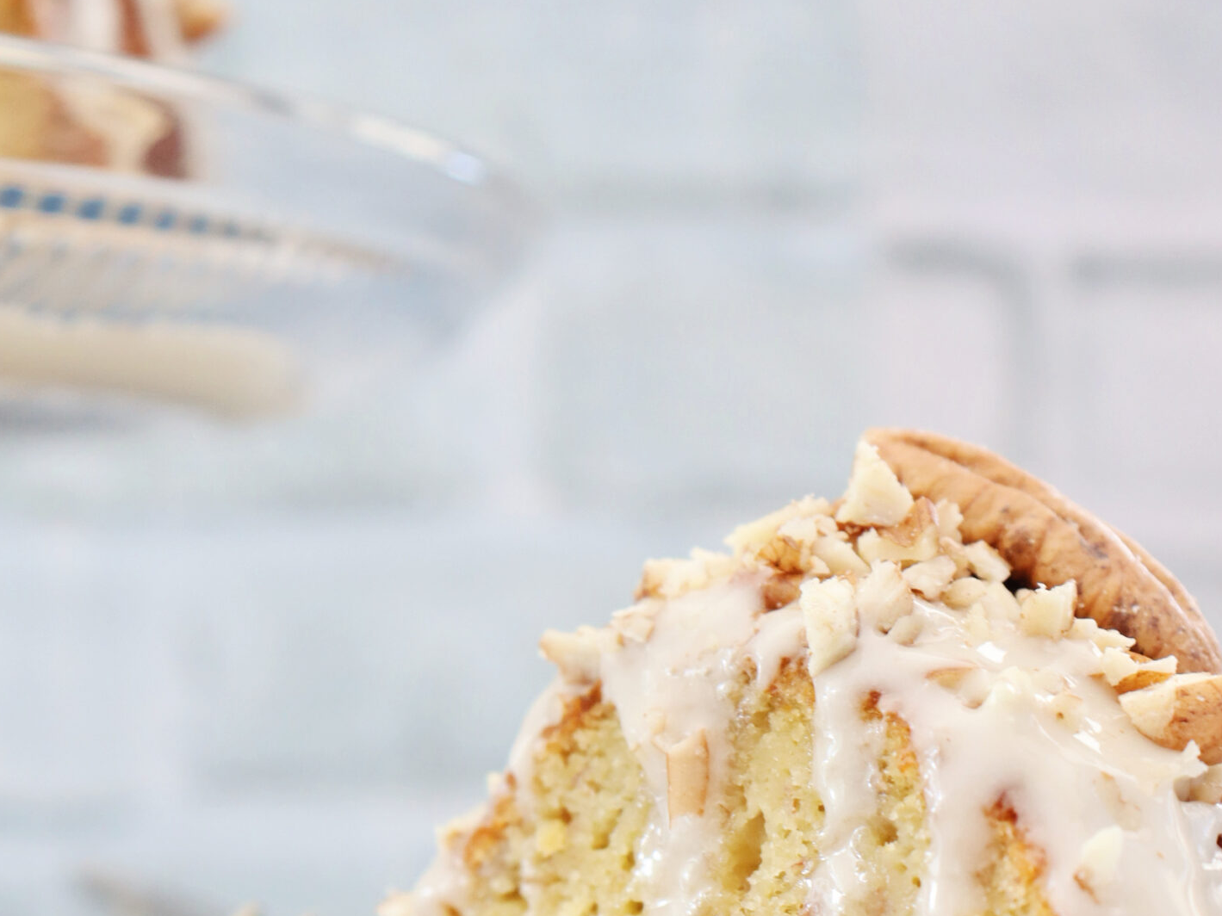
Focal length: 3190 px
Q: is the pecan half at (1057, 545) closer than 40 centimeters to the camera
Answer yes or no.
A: Yes
